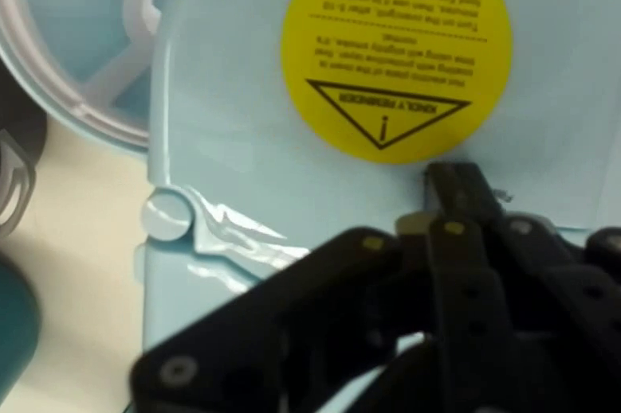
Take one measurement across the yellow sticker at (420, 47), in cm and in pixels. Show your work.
Real size ≈ 6.5 cm
Opposite edges: (281, 47), (511, 47)
Size in pixels = 511 − 281 = 230 px
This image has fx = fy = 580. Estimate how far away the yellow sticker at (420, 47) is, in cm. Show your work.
Distance = focal length × real size ÷ size in pixels = 580 × 6.5 ÷ 230 = 16.4 cm
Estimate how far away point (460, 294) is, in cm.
9.7
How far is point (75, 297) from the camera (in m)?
0.41
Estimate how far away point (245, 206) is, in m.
0.17
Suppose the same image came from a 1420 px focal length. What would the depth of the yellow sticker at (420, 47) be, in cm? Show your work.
Distance = focal length × real size ÷ size in pixels = 1420 × 6.5 ÷ 230 = 40.1 cm
